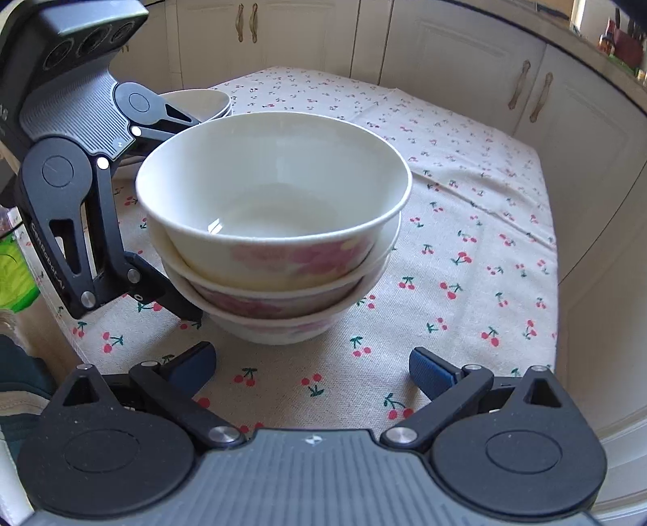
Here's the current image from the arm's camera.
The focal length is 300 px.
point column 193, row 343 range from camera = 155 millimeters.
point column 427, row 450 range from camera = 54 millimeters.
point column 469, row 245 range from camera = 218 millimeters.
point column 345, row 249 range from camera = 88 millimeters.
